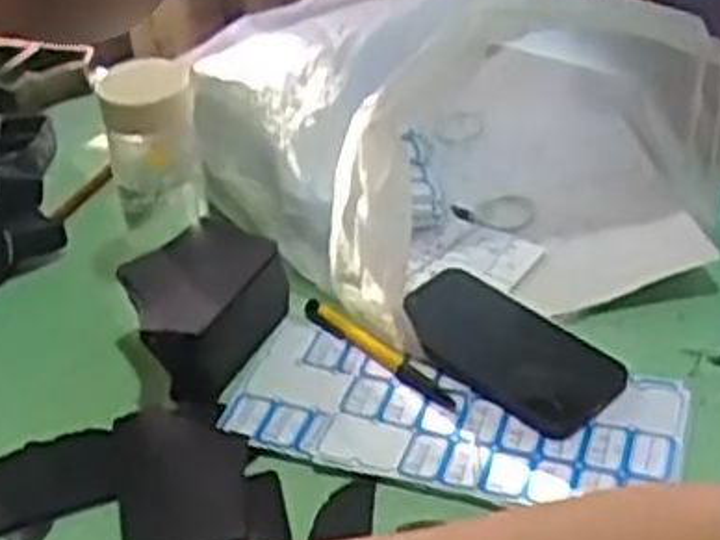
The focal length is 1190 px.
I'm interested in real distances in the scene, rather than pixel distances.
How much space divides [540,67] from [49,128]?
389 millimetres

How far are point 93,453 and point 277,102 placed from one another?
0.259 metres

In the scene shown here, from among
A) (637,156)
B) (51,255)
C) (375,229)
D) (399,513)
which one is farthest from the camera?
(637,156)

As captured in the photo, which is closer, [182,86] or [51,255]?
[182,86]

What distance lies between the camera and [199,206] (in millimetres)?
809

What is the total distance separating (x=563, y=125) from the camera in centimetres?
93.9

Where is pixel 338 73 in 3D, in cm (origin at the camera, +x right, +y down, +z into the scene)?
(-1.4, -12.7, 76.3)

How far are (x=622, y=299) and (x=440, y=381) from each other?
0.144 m

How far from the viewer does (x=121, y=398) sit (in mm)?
741

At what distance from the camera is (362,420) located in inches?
27.96

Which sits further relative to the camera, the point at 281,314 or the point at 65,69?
the point at 65,69

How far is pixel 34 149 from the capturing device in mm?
939

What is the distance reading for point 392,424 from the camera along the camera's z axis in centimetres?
71.1

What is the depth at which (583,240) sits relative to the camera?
0.834 m

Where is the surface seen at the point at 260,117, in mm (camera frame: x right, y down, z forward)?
(-68, -104, 807)

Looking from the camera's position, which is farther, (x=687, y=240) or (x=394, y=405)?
(x=687, y=240)

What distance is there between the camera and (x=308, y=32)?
79.9 centimetres

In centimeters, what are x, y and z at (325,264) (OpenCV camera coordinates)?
(-2.3, -0.4, 79.1)

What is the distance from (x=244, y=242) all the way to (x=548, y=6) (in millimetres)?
247

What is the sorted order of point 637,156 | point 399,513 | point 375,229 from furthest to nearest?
point 637,156 → point 375,229 → point 399,513

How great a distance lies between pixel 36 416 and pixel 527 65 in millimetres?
431

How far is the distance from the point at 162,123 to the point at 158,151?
1.13 inches

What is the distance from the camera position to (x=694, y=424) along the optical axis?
28.15 inches
